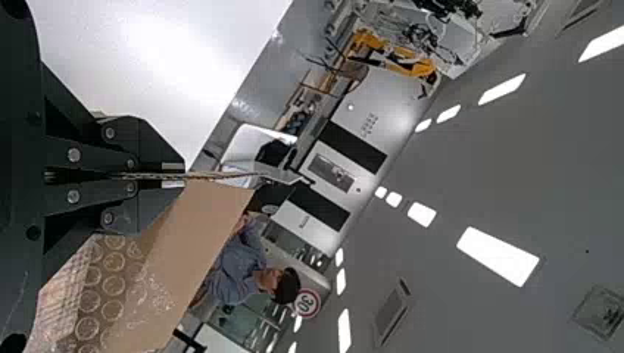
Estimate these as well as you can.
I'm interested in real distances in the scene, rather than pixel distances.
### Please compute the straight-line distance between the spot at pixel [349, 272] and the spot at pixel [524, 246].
~17.3 feet

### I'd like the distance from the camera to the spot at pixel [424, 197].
~18.8 feet

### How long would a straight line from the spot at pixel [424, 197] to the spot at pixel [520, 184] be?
~8.4 feet

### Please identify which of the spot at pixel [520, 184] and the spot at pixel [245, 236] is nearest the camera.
the spot at pixel [245, 236]

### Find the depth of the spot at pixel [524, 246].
~8.6 feet

